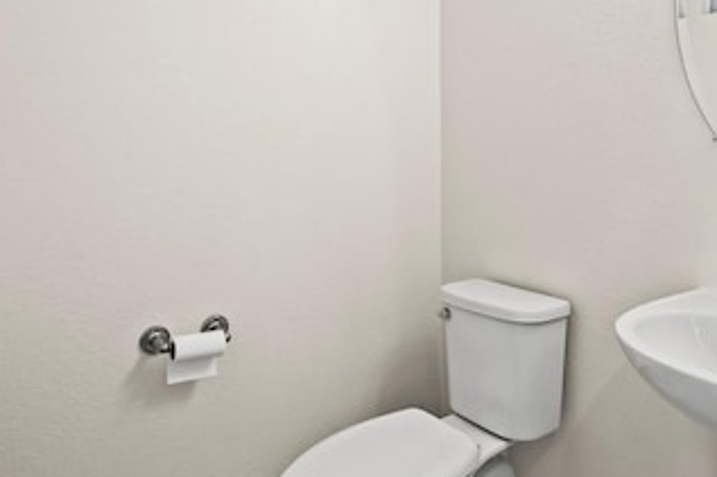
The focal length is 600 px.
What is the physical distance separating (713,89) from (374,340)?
1.18 meters

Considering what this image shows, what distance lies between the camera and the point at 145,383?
157 centimetres

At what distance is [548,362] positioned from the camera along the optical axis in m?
1.54

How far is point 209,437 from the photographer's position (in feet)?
5.44

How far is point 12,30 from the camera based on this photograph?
132 cm

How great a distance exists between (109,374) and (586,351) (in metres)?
1.15

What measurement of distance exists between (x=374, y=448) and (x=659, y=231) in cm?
83

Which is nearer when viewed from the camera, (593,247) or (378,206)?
(593,247)

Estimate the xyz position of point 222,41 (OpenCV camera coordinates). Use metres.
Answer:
(-0.33, -0.50, 1.53)

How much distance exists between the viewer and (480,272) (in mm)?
1826

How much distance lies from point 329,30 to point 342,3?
95 millimetres

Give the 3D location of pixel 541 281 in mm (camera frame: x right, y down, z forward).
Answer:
(514, 114, 1631)

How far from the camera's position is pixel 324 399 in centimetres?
182

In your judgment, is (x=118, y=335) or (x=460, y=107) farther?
(x=460, y=107)

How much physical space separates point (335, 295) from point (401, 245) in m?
0.26

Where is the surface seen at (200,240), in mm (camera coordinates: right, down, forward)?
(-379, -5, 1579)

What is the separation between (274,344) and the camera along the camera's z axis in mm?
1719

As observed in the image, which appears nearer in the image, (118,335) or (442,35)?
(118,335)

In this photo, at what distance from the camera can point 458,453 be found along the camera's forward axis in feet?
4.67

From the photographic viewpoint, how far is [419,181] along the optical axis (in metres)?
1.91

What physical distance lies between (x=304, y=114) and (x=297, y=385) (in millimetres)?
750
